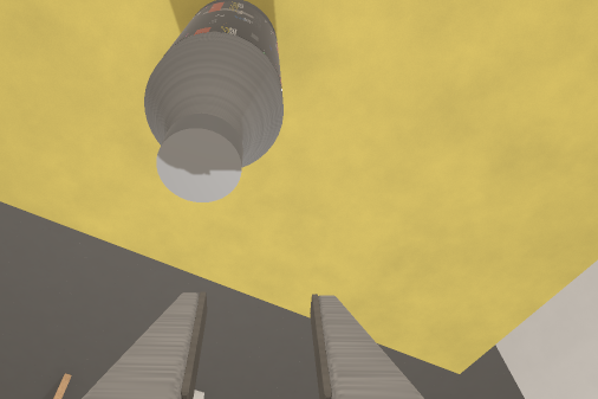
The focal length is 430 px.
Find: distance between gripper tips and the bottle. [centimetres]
approx. 8.3 cm
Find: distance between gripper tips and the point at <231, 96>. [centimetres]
approx. 8.2 cm
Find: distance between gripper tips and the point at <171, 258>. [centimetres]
approx. 29.0 cm
